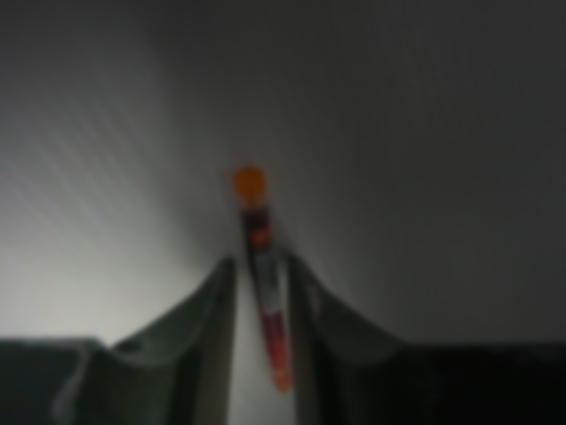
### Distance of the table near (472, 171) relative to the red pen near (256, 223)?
about 7.2 cm

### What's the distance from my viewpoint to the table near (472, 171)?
about 13.2 cm

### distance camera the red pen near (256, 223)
about 12.8 cm

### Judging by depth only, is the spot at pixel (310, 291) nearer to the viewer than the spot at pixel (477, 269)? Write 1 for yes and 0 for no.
1

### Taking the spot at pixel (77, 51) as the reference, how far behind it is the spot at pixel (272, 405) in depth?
about 10.3 cm

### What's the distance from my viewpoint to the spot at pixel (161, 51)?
about 10.3 cm

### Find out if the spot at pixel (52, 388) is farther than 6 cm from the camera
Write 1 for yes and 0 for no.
0

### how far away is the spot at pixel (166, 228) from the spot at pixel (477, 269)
about 11.8 cm

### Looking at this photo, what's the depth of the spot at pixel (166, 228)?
about 13.5 cm

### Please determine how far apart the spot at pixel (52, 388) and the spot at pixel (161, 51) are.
about 9.1 cm

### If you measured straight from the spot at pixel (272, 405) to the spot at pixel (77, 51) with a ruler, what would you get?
about 18.0 cm

